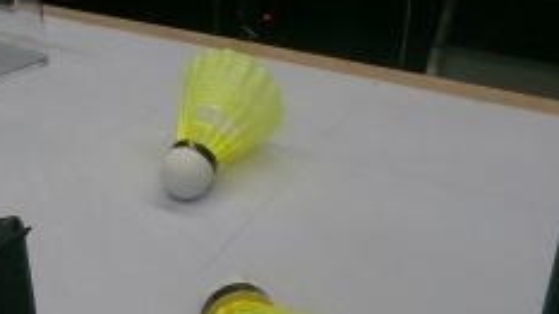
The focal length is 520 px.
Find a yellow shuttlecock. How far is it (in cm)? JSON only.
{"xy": [231, 97], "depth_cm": 28.0}
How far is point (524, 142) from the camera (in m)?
0.350
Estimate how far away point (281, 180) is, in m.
0.294
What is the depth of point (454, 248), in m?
0.250
